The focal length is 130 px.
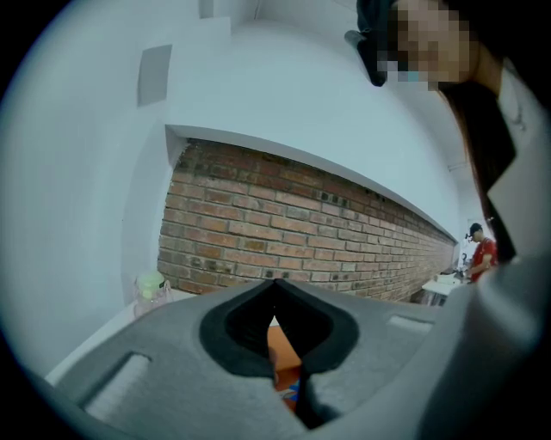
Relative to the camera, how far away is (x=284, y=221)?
0.589 meters

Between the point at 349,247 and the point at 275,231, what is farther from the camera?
the point at 349,247

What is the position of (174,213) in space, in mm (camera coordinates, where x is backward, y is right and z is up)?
(-478, -434, 21)

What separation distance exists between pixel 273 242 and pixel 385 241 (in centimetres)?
81.2

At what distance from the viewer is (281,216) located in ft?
1.925

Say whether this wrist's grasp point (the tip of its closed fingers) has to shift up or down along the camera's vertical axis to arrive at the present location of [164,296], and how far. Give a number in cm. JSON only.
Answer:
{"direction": "down", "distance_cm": 15.0}

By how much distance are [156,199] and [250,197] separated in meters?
0.397

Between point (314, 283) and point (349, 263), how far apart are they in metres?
0.241

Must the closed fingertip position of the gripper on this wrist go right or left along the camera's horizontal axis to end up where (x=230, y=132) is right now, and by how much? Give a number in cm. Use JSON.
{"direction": "left", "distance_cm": 17.1}

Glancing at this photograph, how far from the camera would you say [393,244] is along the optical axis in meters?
0.785

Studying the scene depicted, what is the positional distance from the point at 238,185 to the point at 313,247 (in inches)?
18.25

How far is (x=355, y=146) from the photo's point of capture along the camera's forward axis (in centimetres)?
53.3

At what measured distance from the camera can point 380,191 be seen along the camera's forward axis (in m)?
0.644

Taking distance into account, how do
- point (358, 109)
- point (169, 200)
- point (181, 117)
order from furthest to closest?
point (358, 109) > point (169, 200) > point (181, 117)

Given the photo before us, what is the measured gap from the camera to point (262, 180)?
573 millimetres

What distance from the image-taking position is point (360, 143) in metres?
0.545

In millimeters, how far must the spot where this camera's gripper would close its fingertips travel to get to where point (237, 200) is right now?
485

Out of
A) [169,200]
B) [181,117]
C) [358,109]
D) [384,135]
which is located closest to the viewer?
[181,117]

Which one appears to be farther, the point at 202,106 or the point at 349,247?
the point at 349,247

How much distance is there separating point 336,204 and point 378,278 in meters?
0.656

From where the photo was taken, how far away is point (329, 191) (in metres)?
0.652

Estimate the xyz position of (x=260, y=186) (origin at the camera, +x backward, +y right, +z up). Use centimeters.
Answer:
(-57.0, -6.6, 14.2)

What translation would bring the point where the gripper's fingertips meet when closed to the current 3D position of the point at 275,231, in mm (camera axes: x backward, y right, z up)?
(-468, -5, -6)

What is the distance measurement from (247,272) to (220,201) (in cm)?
33.2

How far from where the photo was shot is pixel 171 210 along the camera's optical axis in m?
0.476

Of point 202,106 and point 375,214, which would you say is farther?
point 375,214

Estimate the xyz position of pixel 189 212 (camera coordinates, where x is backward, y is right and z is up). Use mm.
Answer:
(-495, -362, 24)
